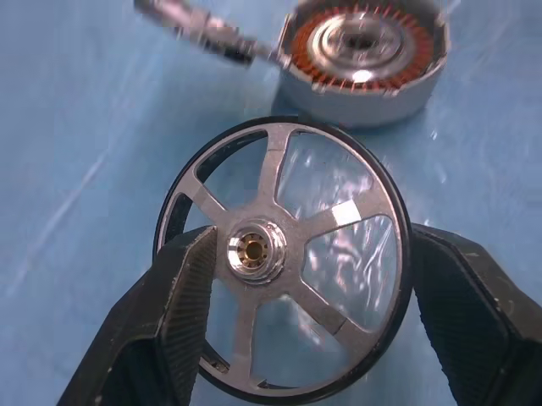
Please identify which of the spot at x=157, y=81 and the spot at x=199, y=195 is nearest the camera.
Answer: The spot at x=199, y=195.
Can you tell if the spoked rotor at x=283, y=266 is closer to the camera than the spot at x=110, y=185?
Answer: Yes.
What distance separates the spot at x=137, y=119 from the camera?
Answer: 21.7 cm.
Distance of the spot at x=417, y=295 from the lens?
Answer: 8.9 cm.
